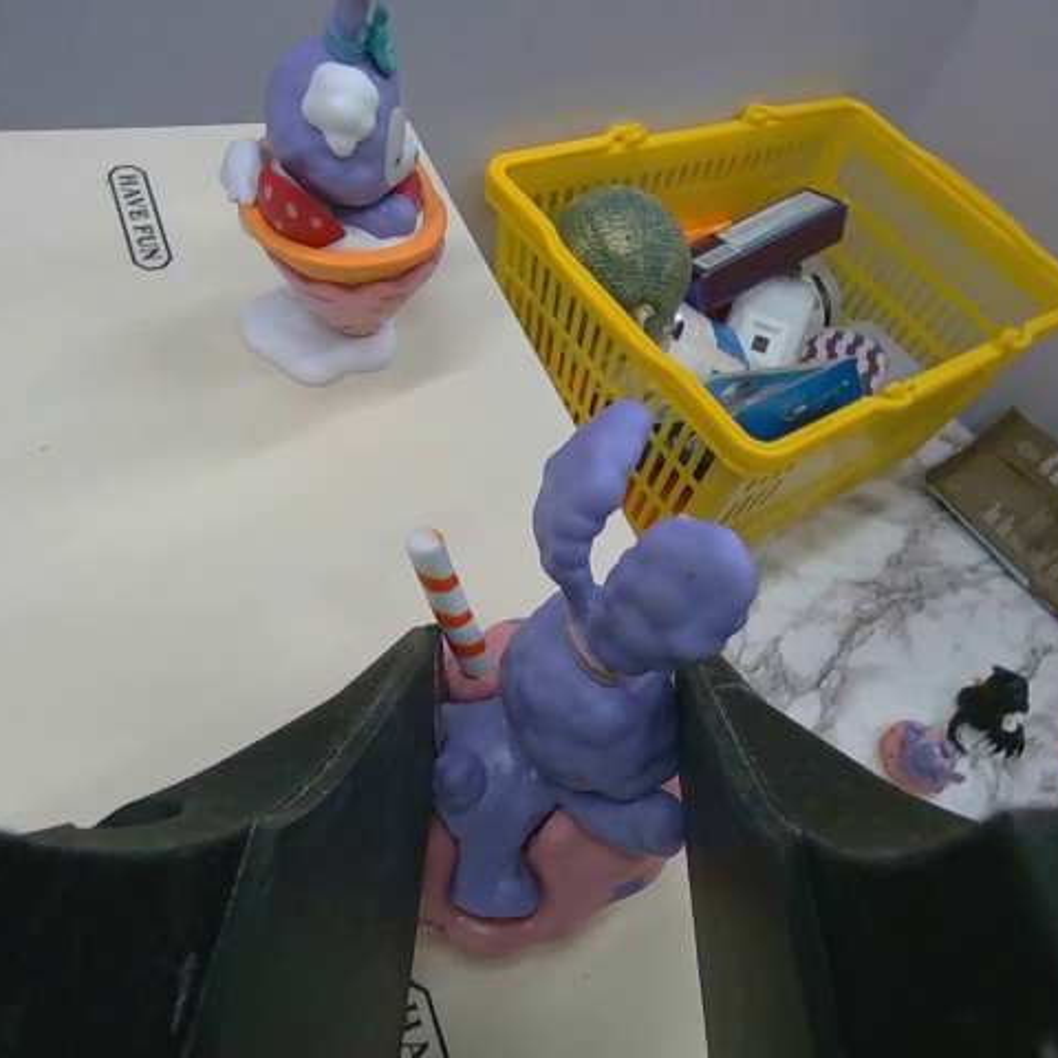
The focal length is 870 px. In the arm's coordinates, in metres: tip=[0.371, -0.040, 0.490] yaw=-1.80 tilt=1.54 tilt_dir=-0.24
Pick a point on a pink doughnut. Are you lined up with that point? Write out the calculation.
Pink doughnut: at (591, 704)
Spot straight below the gripper: (559, 648)
Offset right in the image ≈ 0.001 m
Offset up in the image ≈ -0.020 m
Image right, in the arm's axes = (cos(yaw), sin(yaw)) = (cos(-1.80), sin(-1.80)) = (-0.227, -0.974)
Image up, in the arm's axes = (-sin(yaw), cos(yaw)) = (0.974, -0.227)
Move = offset right × image right + offset up × image up = 0.001 × (-0.227, -0.974) + (-0.020) × (0.974, -0.227) = (-0.020, 0.004) m
Target = tip + move = (0.371, -0.040) + (-0.020, 0.004) = (0.351, -0.036) m
Distance to move = √((-0.020)² + 0.004²) = 0.02040 m
Lined up (within 0.02 m)? 0.02040 ≥ 0.02, so no
